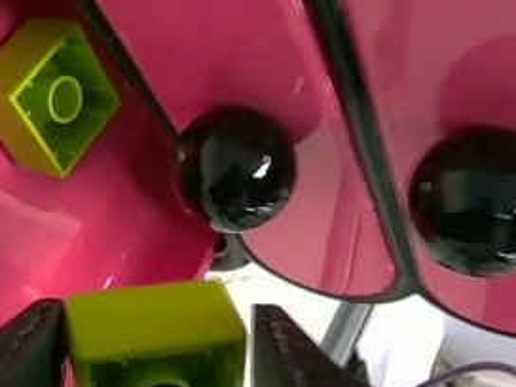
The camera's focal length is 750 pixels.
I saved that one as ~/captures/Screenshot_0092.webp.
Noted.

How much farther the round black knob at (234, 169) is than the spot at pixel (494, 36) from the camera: 39 mm.
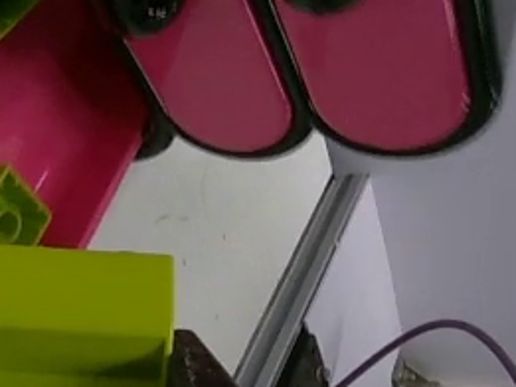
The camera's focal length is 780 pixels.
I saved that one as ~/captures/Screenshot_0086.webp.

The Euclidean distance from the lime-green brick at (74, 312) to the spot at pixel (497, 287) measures 714 mm.
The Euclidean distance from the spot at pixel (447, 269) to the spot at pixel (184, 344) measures 692 mm.
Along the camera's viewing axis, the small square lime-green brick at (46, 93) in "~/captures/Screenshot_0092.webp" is 203 mm out.
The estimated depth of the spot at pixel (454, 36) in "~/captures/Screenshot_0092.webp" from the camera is 138 mm.
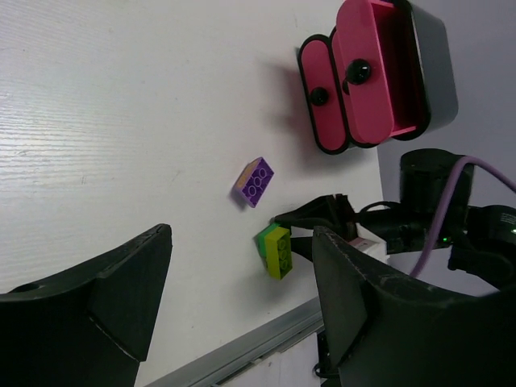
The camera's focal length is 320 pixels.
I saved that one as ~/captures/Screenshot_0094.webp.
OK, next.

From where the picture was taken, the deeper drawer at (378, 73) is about 374 mm away.
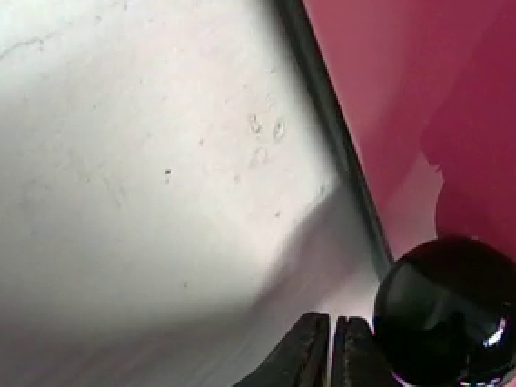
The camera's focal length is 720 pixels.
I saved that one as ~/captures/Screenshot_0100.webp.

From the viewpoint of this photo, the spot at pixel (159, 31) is 95 mm away.
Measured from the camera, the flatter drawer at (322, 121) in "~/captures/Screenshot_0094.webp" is 530 mm away.
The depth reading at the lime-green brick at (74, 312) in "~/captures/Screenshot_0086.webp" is 124 mm.
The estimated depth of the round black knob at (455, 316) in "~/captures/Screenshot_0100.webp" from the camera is 120 mm.
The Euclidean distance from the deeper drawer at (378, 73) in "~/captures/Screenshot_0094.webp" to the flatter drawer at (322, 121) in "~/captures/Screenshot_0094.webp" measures 161 mm.
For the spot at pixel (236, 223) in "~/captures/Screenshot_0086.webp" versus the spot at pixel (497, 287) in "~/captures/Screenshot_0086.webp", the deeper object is the spot at pixel (497, 287) in "~/captures/Screenshot_0086.webp".
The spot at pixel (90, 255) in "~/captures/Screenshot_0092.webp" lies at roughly 263 mm from the camera.
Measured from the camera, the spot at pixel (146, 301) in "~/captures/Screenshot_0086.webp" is 128 mm away.
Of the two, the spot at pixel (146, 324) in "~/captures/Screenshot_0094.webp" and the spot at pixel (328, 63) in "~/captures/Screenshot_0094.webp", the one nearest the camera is the spot at pixel (146, 324) in "~/captures/Screenshot_0094.webp".
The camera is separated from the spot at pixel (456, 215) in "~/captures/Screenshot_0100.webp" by 122 mm.
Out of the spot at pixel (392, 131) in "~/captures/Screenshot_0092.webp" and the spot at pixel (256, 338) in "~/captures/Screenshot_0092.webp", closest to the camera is the spot at pixel (256, 338) in "~/captures/Screenshot_0092.webp".
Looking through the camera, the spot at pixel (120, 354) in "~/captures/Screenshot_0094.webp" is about 93 mm away.
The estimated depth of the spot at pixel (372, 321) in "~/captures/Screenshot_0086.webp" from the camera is 780 mm.
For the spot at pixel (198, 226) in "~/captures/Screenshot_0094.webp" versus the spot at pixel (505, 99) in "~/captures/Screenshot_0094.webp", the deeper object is the spot at pixel (505, 99) in "~/captures/Screenshot_0094.webp".
